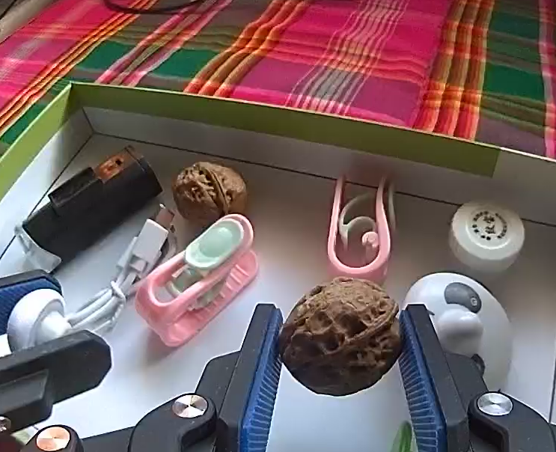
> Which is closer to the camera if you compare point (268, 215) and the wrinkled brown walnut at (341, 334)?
The wrinkled brown walnut at (341, 334).
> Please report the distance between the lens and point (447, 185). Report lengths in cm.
16.8 centimetres.
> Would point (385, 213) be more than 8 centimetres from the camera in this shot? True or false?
True.
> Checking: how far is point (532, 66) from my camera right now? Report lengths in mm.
237 millimetres.
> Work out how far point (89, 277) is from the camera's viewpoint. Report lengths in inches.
7.1 inches.
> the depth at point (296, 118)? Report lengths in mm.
173 millimetres.
